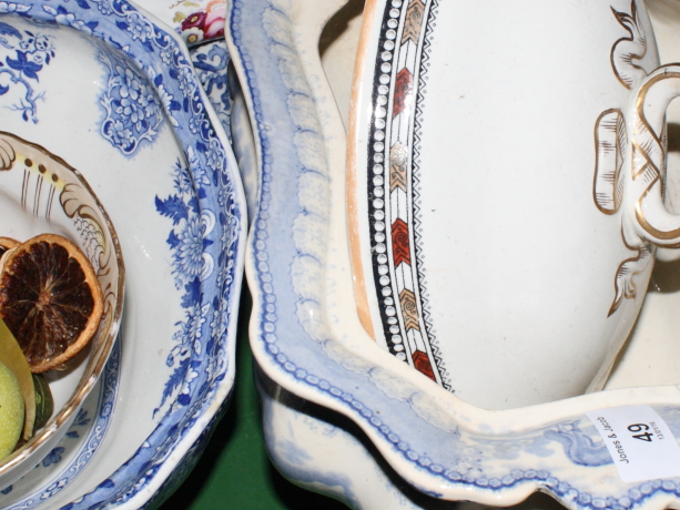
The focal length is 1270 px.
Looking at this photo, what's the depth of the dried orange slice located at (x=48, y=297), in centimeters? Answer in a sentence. The depth is 54.1 centimeters.
